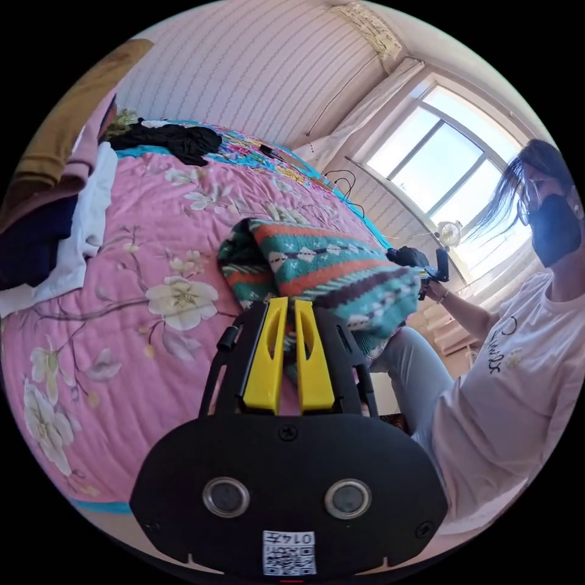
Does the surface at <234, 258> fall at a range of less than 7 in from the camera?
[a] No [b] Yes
a

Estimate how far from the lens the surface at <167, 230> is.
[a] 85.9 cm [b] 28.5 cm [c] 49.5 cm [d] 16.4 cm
b

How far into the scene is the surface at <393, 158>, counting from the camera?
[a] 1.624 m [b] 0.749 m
a

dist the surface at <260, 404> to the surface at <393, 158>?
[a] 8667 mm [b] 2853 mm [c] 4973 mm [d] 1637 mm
b

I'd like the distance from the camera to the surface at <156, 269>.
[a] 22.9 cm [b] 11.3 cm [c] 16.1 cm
a

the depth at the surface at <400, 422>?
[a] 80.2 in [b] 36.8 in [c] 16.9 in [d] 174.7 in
c

